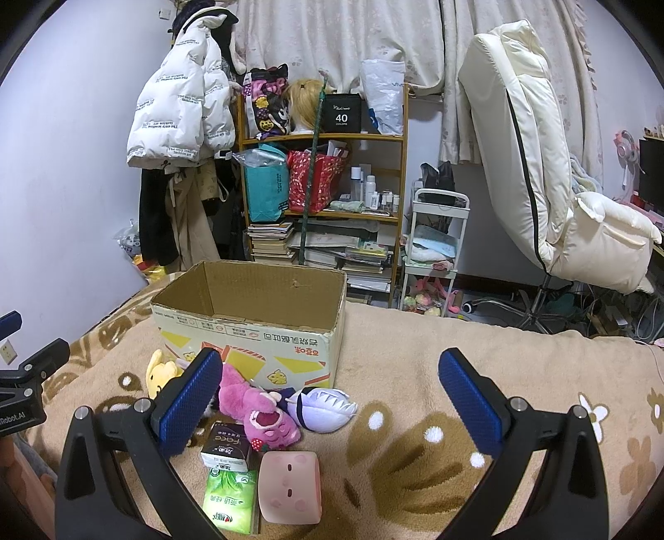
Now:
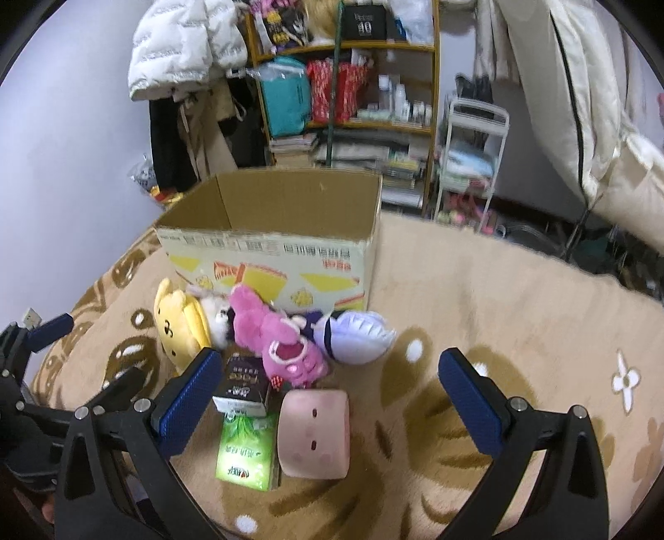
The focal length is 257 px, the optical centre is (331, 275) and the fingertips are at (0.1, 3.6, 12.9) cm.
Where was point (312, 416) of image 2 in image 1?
[287, 470]
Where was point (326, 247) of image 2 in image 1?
[298, 336]
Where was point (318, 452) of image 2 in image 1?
[293, 498]
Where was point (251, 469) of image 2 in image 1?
[234, 515]
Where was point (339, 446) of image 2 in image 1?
[312, 495]
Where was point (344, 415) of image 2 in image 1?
[315, 470]
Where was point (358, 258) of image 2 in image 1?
[324, 345]
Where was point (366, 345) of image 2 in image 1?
[333, 415]
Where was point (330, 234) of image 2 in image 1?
[301, 325]
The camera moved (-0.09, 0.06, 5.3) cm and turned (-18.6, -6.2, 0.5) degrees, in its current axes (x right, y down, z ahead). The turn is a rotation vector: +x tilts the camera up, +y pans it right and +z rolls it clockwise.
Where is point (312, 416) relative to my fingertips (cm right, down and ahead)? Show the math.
In image 1: (287, 470)
Lens distortion: too large to triangulate
Depth ≈ 17.3 cm
Right of the camera ≈ -1.4 cm
Down from the camera ≈ 10.7 cm
Offset = (right, down, depth) - fingertips = (-1.4, 10.7, 17.3) - (0.1, 3.6, 12.9) = (-1.5, 7.1, 4.4) cm
Between the fingers? no
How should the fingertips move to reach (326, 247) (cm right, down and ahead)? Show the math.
In image 1: (298, 336)
Lens distortion: small
With the camera's turn undone = (298, 336) rotated by (18.6, 6.2, -0.5) degrees = (327, 251)
Disparity in y = 251 - 247 = 4 px, too small to triangulate
Depth ≈ 20.5 cm
Right of the camera = (x - centre x) × depth / focal length = (326 - 331) × 20.5 / 257 = -0.4 cm
Down from the camera = (y - centre y) × depth / focal length = (247 - 275) × 20.5 / 257 = -2.2 cm
Offset = (right, down, depth) - fingertips = (-0.4, -2.2, 20.5) - (0.1, 3.6, 12.9) = (-0.5, -5.8, 7.6) cm
Between the fingers? no
